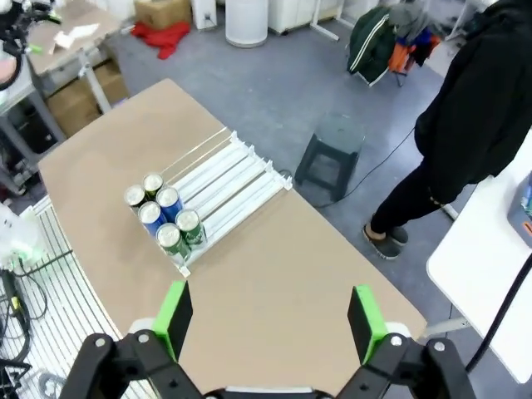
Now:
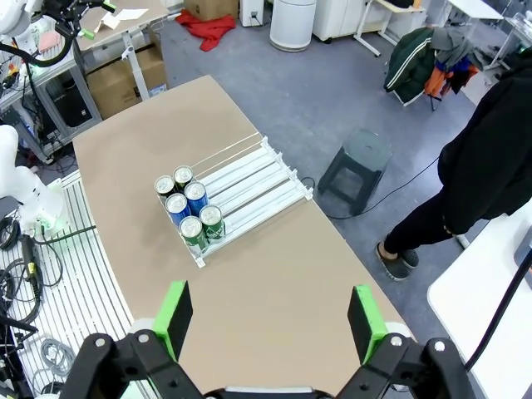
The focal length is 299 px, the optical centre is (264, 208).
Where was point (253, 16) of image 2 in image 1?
[207, 17]
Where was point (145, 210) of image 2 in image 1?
[120, 225]
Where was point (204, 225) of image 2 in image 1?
[181, 232]
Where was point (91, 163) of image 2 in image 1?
[59, 185]
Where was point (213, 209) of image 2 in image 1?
[189, 213]
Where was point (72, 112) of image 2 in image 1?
[37, 139]
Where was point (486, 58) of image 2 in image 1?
[446, 29]
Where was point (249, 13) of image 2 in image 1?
[203, 15]
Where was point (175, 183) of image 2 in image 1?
[146, 192]
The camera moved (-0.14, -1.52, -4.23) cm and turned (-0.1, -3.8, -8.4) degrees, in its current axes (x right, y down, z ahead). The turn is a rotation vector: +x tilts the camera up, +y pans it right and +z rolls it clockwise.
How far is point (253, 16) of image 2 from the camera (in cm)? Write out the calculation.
Match in image 1: (207, 17)
Lens distortion: too large to triangulate
Depth by eye ≈ 259.8 cm
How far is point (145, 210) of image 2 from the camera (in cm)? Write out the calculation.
Match in image 1: (120, 225)
Lens distortion: too large to triangulate
Depth by eye ≈ 82.5 cm
